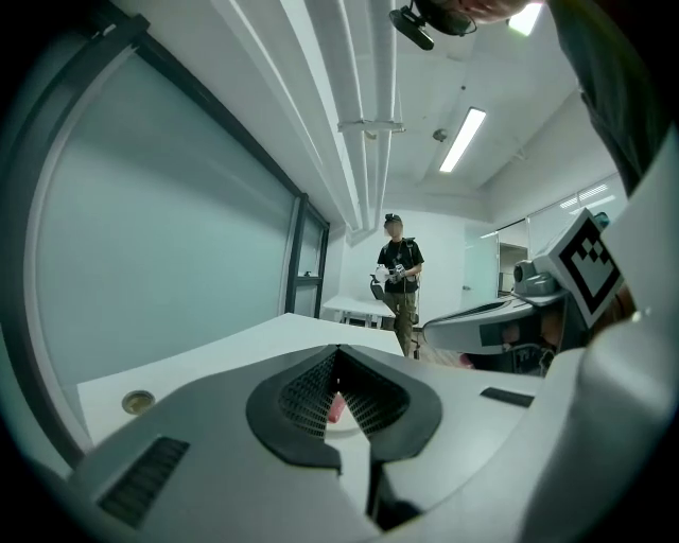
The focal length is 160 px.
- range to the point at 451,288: 2.87 metres
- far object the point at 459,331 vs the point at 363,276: the point at 363,276
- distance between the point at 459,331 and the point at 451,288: 3.55 metres
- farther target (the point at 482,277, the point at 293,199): the point at 482,277
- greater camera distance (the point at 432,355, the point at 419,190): the point at 419,190
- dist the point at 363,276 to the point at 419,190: 2.33 metres
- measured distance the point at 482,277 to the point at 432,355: 2.06 metres
